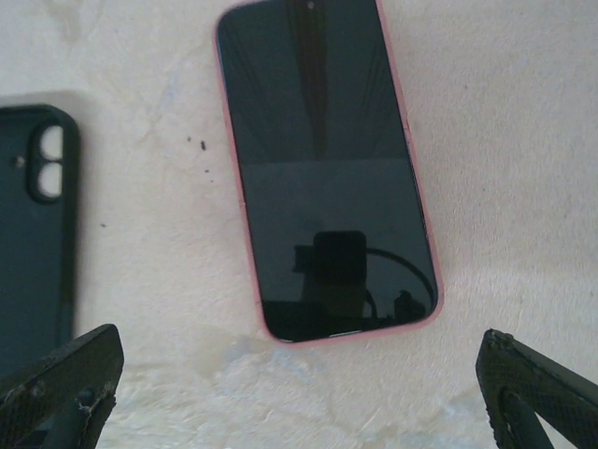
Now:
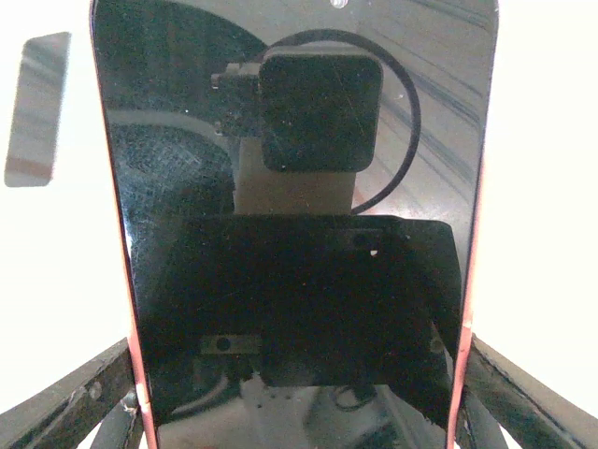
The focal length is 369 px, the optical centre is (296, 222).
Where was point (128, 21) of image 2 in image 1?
moved
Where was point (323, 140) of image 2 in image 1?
moved
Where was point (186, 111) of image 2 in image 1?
moved
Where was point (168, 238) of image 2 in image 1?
moved
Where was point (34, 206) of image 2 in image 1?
out of view
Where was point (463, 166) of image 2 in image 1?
moved
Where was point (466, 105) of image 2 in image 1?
moved
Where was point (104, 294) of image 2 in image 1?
out of view
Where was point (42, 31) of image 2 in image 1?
out of view
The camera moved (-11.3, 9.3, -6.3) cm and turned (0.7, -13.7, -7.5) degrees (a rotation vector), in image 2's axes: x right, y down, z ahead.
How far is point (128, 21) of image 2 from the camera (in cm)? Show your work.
In image 1: it moved, so can't triangulate
Estimated depth: about 6.8 cm
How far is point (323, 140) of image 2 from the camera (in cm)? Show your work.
In image 1: it moved, so can't triangulate
Estimated depth: about 7.5 cm
